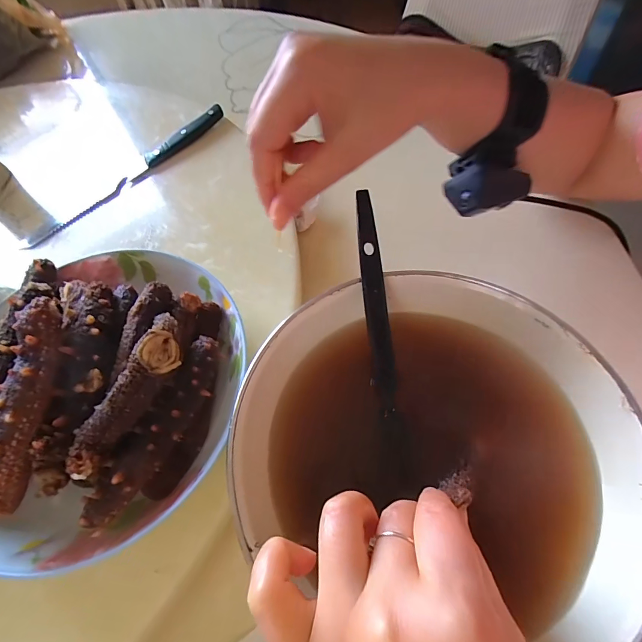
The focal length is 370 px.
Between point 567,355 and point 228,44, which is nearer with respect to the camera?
point 567,355

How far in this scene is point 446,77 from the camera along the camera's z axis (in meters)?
0.201

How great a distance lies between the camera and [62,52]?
610 millimetres

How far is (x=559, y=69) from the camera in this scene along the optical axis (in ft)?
3.028

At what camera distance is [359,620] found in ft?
0.402

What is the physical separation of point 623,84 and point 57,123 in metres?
1.674

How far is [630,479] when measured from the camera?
176mm

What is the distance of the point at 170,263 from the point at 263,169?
10.9 centimetres

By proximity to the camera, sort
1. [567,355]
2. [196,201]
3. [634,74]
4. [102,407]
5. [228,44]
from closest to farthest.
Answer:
[102,407] < [567,355] < [196,201] < [228,44] < [634,74]

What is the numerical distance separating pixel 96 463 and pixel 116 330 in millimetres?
75

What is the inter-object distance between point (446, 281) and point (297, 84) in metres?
0.138

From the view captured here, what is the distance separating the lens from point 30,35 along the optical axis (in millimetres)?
534

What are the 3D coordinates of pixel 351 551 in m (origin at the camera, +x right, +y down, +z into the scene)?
(0.011, 0.086, 0.137)

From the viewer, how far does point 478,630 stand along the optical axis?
4.30 inches

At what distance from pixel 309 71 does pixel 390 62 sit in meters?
0.043

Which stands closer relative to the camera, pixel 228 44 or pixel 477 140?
pixel 477 140

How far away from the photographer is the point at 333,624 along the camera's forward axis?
127 mm

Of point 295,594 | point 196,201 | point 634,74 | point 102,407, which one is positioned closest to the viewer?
point 295,594

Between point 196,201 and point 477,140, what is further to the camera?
point 196,201

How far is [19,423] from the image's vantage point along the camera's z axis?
0.179m

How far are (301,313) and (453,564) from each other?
0.484 feet

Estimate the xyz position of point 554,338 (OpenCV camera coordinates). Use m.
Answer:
(0.134, 0.010, 0.212)

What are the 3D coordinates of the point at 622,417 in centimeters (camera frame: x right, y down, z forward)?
(15.3, 4.9, 18.7)
